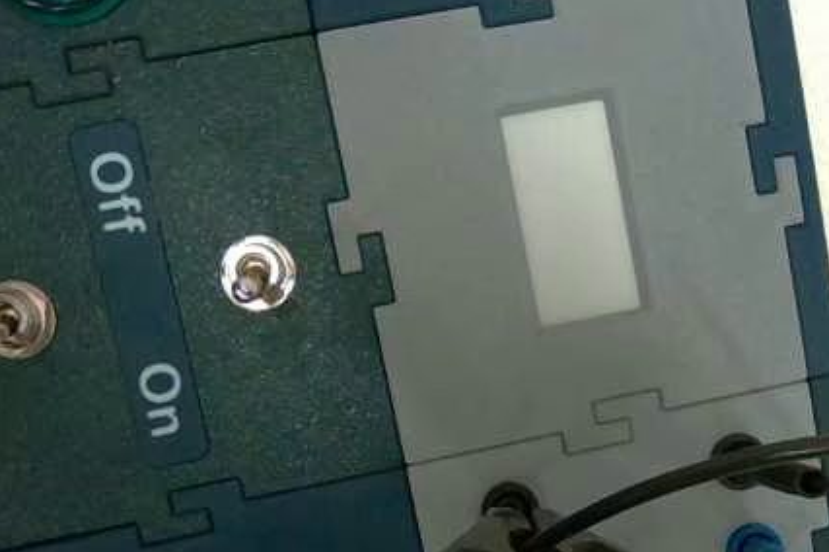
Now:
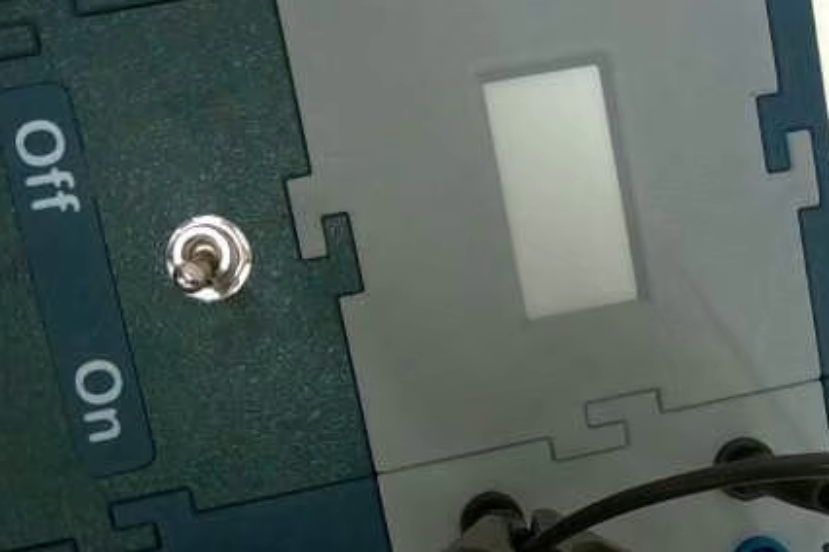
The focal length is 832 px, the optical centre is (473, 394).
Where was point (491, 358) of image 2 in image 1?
[508, 362]
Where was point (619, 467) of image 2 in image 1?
[624, 460]
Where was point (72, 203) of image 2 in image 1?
[139, 225]
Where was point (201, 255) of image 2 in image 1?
[253, 270]
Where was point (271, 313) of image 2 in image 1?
[313, 322]
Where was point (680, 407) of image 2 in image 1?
[679, 405]
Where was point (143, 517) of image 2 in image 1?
[197, 504]
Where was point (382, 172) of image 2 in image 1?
[411, 196]
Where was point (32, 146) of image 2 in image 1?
[104, 175]
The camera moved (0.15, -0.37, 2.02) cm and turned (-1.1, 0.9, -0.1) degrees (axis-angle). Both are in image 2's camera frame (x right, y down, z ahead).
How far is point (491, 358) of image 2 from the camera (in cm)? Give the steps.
Same point in image 1: (508, 362)
Lens distortion: small
With the camera's turn undone = (508, 362) rotated by (1.1, -0.9, 0.1) degrees = (495, 346)
Shift in y = 346 - 358 = -12 px
Pixels from centre = 346 - 394 = -48 px
Depth = (focal length · move down - pixels from centre · move ahead) / shift = (832 · (-0.37) - (-48) · 2.02) / (-12) = (-307.84 - (-96.96)) / (-12) = -210.88 / (-12) = 17.6 cm
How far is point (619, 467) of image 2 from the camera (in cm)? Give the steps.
Same point in image 1: (624, 460)
Lens distortion: small
With the camera's turn undone = (624, 460) rotated by (1.1, -0.9, 0.1) degrees = (610, 444)
Shift in y = 444 - 467 = -23 px
Pixels from centre = 444 - 394 = 50 px
Depth = (focal length · move down - pixels from centre · move ahead) / shift = (832 · (-0.37) - 50 · 2.02) / (-23) = (-307.84 - 101) / (-23) = -408.84 / (-23) = 17.8 cm
